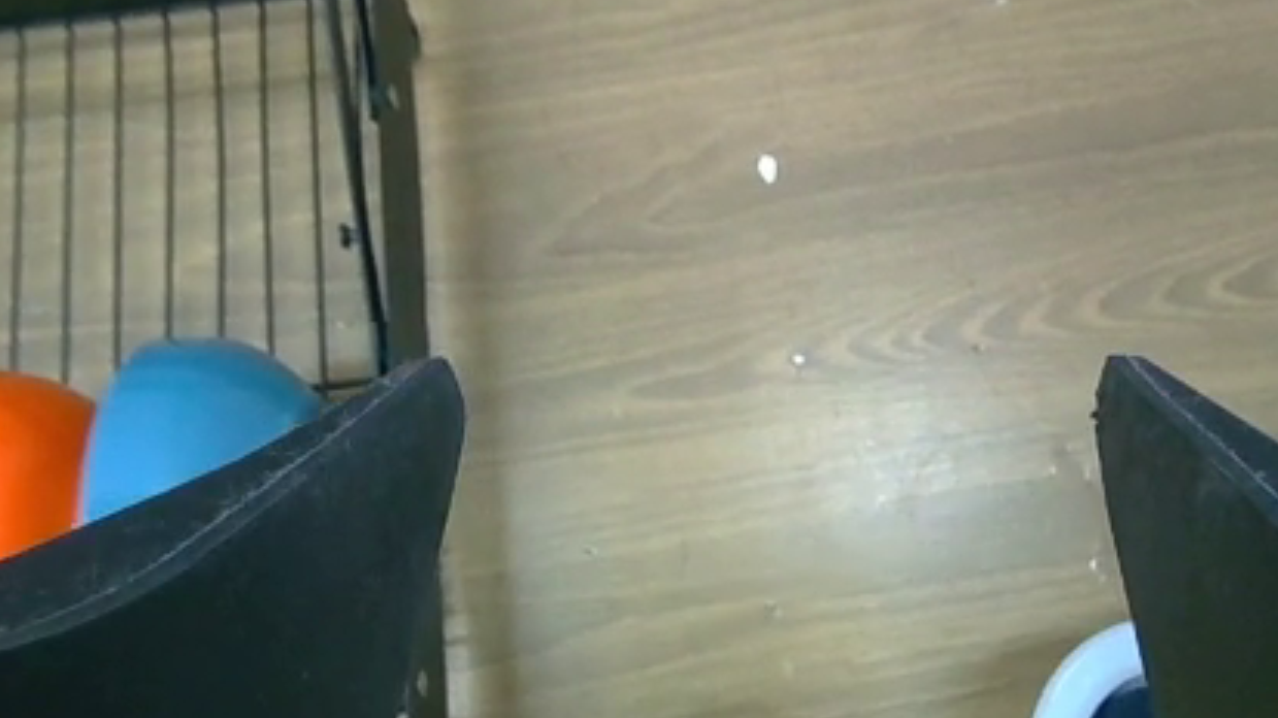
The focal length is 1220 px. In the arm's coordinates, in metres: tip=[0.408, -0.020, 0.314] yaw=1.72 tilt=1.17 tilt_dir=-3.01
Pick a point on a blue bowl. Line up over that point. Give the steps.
Blue bowl: at (190, 406)
Where the gripper would land: (787, 532)
Gap right in the image ≈ -0.165 m
Gap up in the image ≈ 0.029 m
Image right, in the arm's axes = (cos(yaw), sin(yaw)) = (cos(1.72), sin(1.72)) = (-0.149, 0.989)
Image up, in the arm's axes = (-sin(yaw), cos(yaw)) = (-0.989, -0.149)
Move = gap right × image right + gap up × image up = -0.165 × (-0.149, 0.989) + 0.029 × (-0.989, -0.149) = (-0.004, -0.168) m
Target = tip + move = (0.408, -0.020) + (-0.004, -0.168) = (0.404, -0.188) m
Distance to move = √((-0.004)² + (-0.168)²) = 0.168 m
Lined up to begin with (within 0.02 m)? 0.168 ≥ 0.02, so no
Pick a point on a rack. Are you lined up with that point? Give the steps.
Rack: at (122, 29)
Where the gripper would land: (787, 532)
Gap right in the image ≈ -0.261 m
Gap up in the image ≈ 0.193 m
Image right, in the arm's axes = (cos(yaw), sin(yaw)) = (cos(1.72), sin(1.72)) = (-0.149, 0.989)
Image up, in the arm's axes = (-sin(yaw), cos(yaw)) = (-0.989, -0.149)
Move = gap right × image right + gap up × image up = -0.261 × (-0.149, 0.989) + 0.193 × (-0.989, -0.149) = (-0.152, -0.287) m
Target = tip + move = (0.408, -0.020) + (-0.152, -0.287) = (0.256, -0.307) m
Distance to move = √((-0.152)² + (-0.287)²) = 0.325 m
Lined up (within 0.02 m)? 0.325 ≥ 0.02, so no
